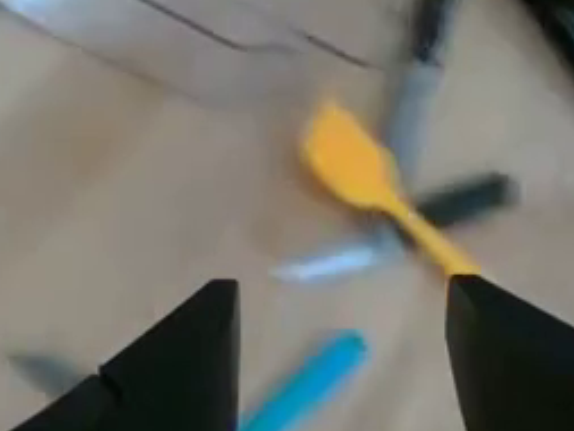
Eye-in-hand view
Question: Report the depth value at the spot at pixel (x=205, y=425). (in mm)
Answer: ~79 mm

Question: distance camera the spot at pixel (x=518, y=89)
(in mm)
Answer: ~514 mm

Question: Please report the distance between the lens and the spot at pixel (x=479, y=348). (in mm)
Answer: ~93 mm

